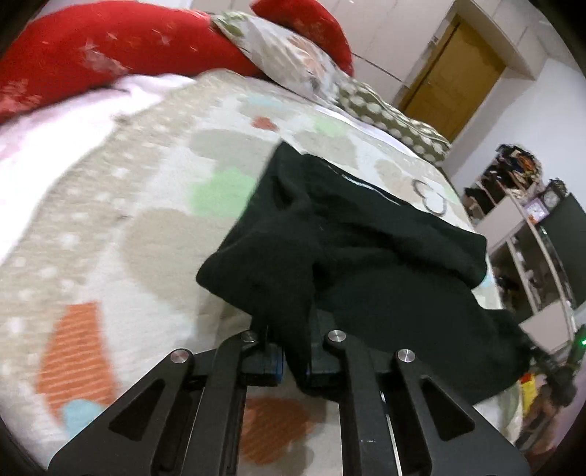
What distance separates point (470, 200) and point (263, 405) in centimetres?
253.9

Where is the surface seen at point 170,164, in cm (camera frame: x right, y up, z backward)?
(-13.4, 8.5, -21.9)

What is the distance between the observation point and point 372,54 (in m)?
1.357

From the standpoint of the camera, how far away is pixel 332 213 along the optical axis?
0.226 metres

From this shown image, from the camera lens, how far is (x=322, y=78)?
52.7cm

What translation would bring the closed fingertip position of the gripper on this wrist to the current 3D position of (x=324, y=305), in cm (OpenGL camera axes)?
(2.7, -1.6, -3.8)

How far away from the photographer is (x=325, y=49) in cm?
59.5

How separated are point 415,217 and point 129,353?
360mm

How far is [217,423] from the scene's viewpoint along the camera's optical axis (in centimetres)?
4.1

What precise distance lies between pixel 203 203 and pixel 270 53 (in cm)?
49.2

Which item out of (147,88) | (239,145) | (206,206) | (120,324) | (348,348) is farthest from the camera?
(147,88)

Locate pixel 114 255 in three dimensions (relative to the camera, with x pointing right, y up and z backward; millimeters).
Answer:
(-142, -13, -143)

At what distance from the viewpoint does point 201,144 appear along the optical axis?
0.849ft

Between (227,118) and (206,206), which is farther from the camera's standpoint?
(227,118)

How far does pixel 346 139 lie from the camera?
415 millimetres

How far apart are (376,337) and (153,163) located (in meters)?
0.288

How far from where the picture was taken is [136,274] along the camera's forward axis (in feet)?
0.470

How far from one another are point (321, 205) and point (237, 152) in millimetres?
137

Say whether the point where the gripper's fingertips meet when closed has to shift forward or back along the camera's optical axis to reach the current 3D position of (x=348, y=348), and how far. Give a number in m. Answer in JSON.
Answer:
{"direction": "back", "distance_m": 0.059}

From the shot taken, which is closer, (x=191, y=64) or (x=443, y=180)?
(x=191, y=64)

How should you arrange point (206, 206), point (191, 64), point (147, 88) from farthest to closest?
point (191, 64) → point (147, 88) → point (206, 206)

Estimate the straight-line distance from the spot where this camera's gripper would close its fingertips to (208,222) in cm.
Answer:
11.1

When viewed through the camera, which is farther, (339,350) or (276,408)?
(276,408)

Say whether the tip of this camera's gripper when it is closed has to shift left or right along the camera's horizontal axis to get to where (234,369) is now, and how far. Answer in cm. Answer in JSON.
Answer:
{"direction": "left", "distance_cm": 1.8}

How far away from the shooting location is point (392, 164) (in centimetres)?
43.3

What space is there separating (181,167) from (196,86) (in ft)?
0.840

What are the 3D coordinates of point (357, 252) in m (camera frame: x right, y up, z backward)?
(0.063, -0.012, -0.205)
